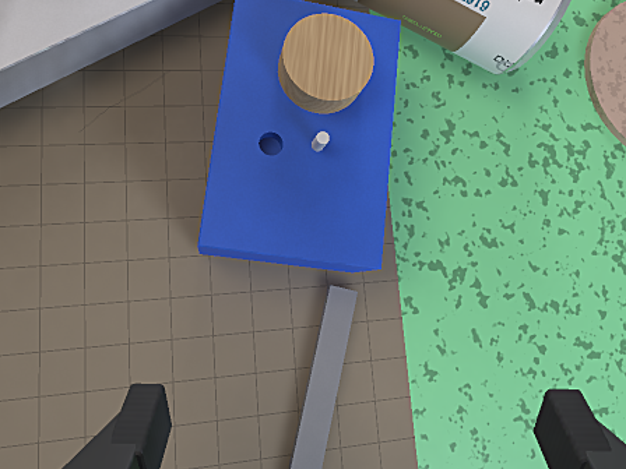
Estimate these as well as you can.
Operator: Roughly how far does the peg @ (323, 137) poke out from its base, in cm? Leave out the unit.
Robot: 0.9
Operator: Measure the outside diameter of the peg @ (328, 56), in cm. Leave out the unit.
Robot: 3.1
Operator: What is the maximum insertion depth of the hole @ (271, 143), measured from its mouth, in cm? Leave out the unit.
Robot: 0.6
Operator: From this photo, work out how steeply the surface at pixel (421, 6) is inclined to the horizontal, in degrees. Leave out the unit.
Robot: 75
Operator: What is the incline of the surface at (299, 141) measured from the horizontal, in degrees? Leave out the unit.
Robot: 0
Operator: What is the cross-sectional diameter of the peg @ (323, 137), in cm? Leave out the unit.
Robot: 0.4
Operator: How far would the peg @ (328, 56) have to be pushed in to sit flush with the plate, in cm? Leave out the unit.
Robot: 1.3
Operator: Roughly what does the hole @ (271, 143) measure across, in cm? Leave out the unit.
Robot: 0.8
